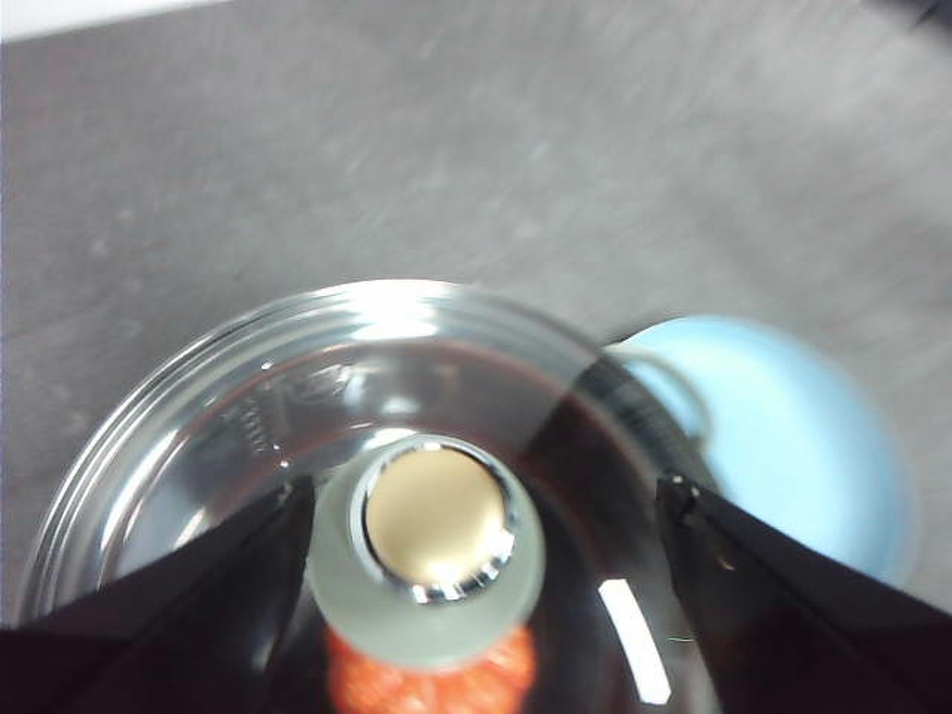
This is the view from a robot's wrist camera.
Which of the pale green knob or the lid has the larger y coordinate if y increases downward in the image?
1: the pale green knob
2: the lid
1
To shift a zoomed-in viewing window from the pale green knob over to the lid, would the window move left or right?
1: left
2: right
1
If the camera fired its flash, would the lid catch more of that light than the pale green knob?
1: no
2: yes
1
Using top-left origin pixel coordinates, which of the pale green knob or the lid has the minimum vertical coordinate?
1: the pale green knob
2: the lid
2
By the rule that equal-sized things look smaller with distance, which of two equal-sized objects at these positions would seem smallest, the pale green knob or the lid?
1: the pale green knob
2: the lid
2
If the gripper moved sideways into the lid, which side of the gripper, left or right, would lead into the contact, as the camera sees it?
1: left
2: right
1
